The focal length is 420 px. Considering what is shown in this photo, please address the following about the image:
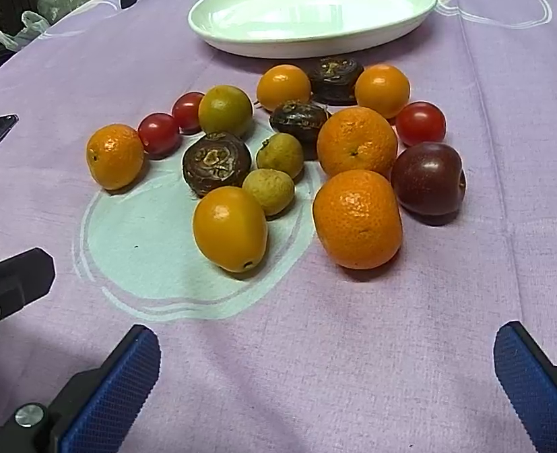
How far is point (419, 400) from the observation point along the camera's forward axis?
146mm

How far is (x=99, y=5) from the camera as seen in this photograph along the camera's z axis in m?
0.595

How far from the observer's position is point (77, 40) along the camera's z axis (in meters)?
0.494

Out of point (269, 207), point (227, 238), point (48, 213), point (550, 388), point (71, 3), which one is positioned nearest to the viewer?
point (550, 388)

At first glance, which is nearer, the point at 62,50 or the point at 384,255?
the point at 384,255

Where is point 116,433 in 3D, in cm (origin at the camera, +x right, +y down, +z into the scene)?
(-3.9, 4.8, 8.4)

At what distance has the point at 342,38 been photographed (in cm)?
29.6

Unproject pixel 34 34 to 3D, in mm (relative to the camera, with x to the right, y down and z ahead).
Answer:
(-824, -607, 1082)

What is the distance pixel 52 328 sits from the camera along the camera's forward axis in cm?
19.9

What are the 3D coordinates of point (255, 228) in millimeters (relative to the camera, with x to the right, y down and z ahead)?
(-11, 1, 192)

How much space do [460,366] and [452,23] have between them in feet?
1.120

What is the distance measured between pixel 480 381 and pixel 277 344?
0.087 m

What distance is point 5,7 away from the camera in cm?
120.4

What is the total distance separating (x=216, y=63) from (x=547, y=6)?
0.380 m

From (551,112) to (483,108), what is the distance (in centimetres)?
5.3

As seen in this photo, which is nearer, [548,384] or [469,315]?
[548,384]

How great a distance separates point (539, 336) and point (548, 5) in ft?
1.379

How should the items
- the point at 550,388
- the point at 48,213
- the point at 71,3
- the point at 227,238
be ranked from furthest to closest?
the point at 71,3 > the point at 48,213 > the point at 227,238 > the point at 550,388

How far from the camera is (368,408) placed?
149mm

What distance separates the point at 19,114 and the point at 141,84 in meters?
0.160

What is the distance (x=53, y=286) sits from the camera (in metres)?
0.219

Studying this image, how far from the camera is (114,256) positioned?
22.5cm

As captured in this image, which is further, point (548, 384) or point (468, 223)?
point (468, 223)
